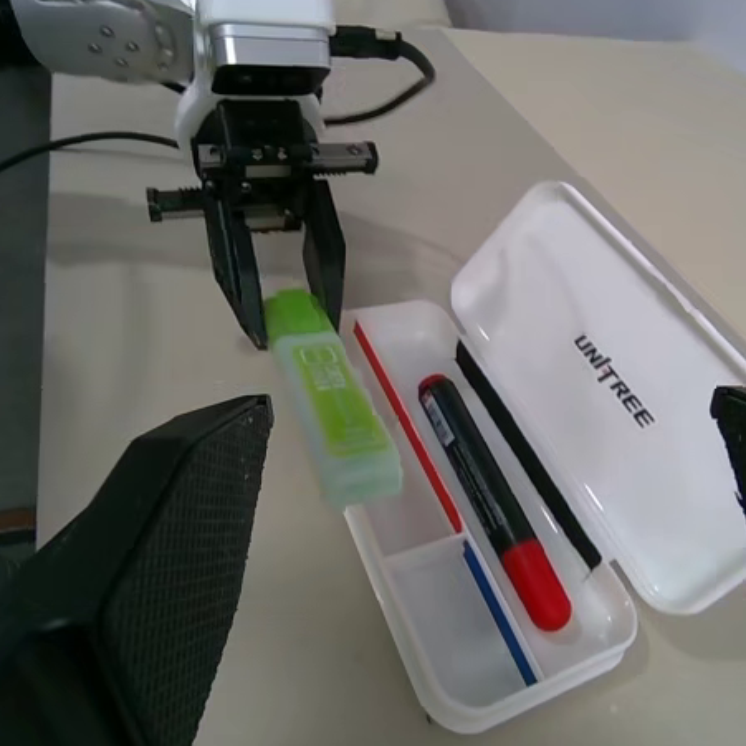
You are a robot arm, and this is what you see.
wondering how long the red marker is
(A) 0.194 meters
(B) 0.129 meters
(B)

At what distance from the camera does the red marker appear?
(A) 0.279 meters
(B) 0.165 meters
(A)

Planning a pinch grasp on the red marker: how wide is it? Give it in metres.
0.018 meters

